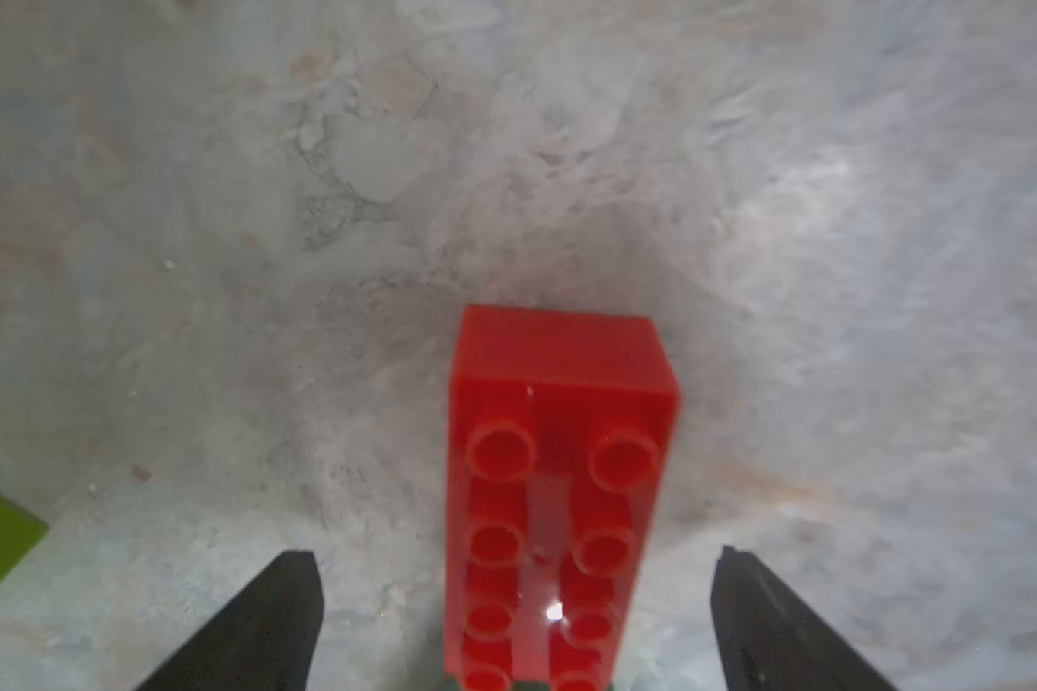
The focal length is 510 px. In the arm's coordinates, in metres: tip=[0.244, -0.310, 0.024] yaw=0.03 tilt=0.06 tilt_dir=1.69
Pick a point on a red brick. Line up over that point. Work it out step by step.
Red brick: pixel (560, 496)
Where the gripper would land: (519, 570)
Gap right in the image ~ 0.006 m
Gap up in the image ~ 0.030 m
Image right, in the arm's axes = (cos(yaw), sin(yaw)) = (cos(0.03), sin(0.03)) = (1.000, 0.030)
Image up, in the arm's axes = (-sin(yaw), cos(yaw)) = (-0.030, 1.000)
Move = gap right * image right + gap up * image up = 0.006 * (1.000, 0.030) + 0.030 * (-0.030, 1.000) = (0.005, 0.030) m
Goal = tip + move = (0.244, -0.310) + (0.005, 0.030) = (0.249, -0.280) m
Distance to move = sqrt(0.005**2 + 0.030**2) = 0.030 m
Lined up before the move (within 0.02 m)? 0.030 >= 0.02, so no
